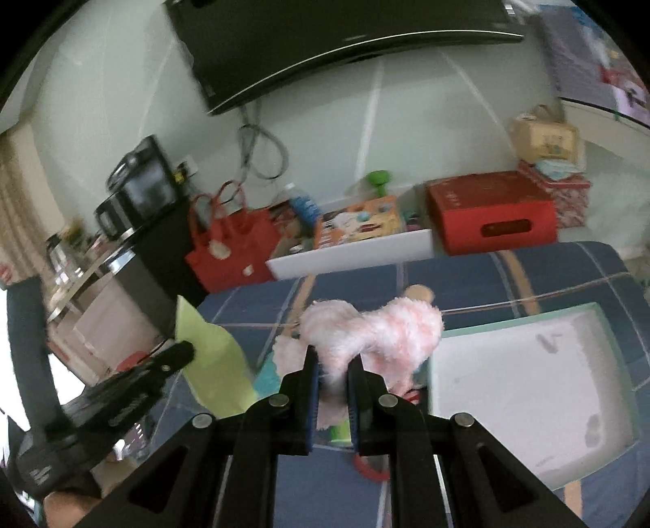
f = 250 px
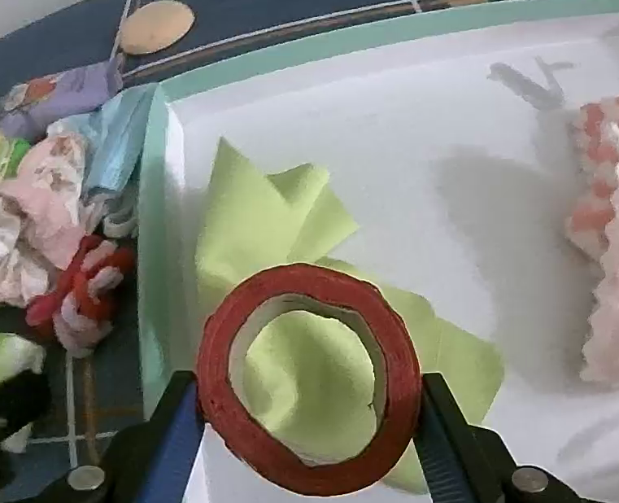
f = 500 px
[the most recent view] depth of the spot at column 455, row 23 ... 21.9 cm
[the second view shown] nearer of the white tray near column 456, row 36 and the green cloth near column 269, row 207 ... The green cloth
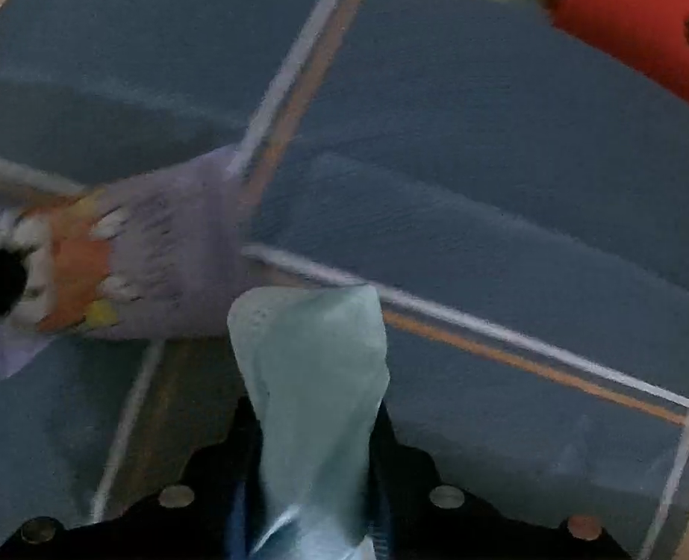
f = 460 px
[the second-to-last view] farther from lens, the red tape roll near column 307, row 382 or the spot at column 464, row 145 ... The spot at column 464, row 145
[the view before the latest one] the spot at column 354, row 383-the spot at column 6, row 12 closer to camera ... The spot at column 354, row 383
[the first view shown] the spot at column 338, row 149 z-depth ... 69.4 cm
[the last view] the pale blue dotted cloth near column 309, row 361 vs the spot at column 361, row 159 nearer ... The pale blue dotted cloth near column 309, row 361
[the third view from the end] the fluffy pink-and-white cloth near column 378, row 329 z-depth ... 11.9 cm
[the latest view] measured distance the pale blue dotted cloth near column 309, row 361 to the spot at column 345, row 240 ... 5.5 cm
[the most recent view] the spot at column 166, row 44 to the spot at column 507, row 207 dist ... 15.7 cm
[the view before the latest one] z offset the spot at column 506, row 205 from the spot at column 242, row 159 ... 3.2 cm
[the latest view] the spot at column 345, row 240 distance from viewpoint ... 15.4 cm
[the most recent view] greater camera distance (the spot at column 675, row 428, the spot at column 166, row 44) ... The spot at column 166, row 44
